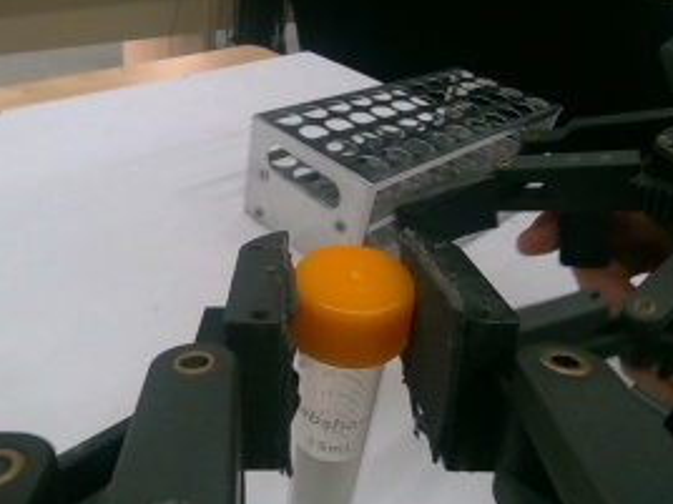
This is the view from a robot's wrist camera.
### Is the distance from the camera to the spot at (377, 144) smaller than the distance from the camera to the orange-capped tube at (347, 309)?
nope

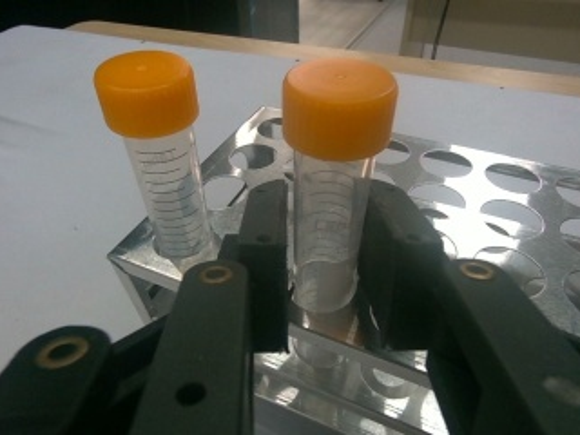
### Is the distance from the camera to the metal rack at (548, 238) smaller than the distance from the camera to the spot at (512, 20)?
yep

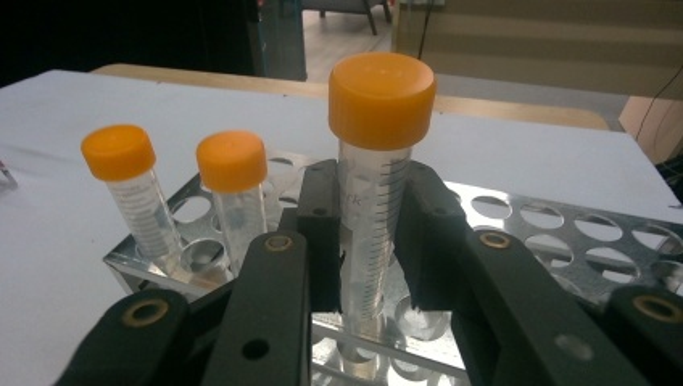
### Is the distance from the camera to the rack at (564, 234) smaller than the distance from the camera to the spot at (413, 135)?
nope

